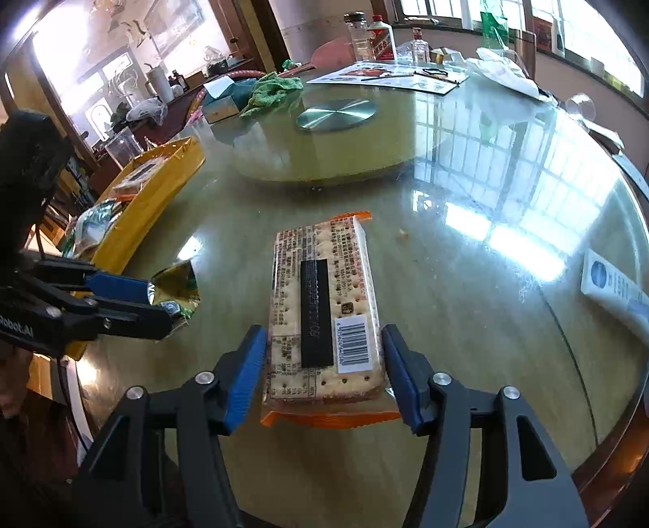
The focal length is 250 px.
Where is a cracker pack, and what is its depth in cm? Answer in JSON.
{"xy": [325, 313], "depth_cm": 11.6}
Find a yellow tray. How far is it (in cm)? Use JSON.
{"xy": [162, 195], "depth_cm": 24.4}
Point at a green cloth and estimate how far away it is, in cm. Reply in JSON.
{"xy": [272, 91], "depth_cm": 40.3}
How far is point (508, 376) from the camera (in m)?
0.114
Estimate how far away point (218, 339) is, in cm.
18.4
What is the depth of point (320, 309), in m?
0.118
